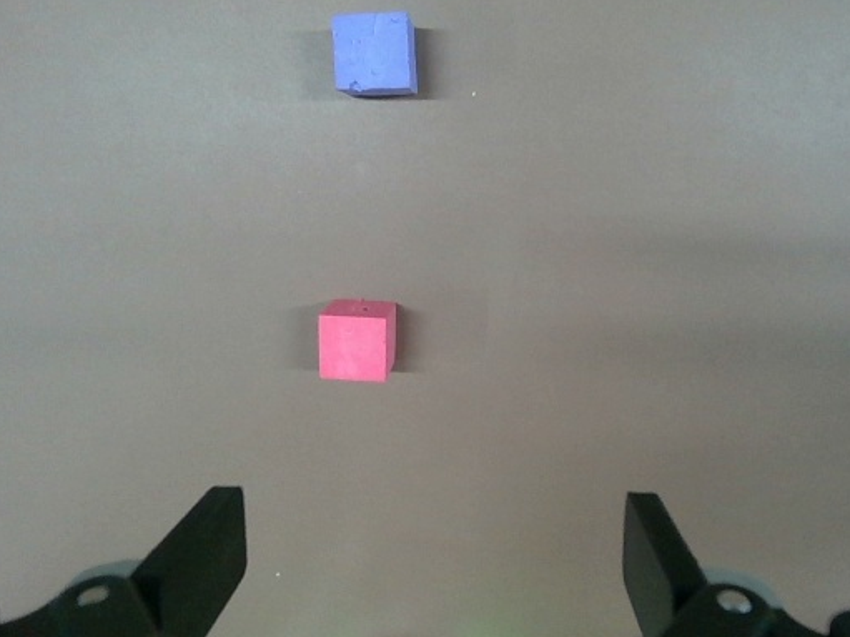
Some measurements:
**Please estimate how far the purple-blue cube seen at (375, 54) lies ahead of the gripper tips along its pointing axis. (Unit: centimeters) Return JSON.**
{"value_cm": 37.7}

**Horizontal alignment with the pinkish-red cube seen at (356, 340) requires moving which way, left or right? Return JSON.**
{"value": "left"}

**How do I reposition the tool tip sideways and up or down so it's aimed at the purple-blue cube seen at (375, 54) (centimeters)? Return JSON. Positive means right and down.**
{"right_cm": -7.2, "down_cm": -21.7}

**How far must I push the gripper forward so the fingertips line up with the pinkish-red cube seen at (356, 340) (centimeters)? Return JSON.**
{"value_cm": 40.3}

